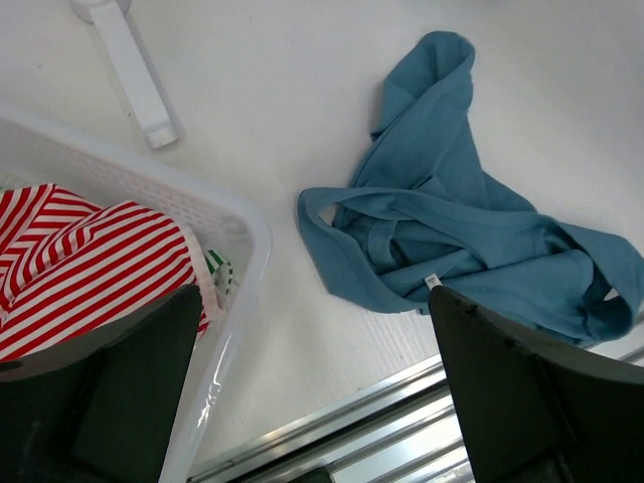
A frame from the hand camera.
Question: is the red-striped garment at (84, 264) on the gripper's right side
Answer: No

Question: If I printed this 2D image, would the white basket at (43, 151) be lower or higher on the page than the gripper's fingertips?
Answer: Higher

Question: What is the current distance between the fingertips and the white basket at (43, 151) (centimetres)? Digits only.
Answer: 28.9

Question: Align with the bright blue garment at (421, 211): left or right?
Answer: right

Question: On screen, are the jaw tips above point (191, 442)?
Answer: Yes

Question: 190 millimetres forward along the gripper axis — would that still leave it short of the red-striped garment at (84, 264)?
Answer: No

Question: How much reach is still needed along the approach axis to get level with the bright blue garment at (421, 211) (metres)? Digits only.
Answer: 0.162

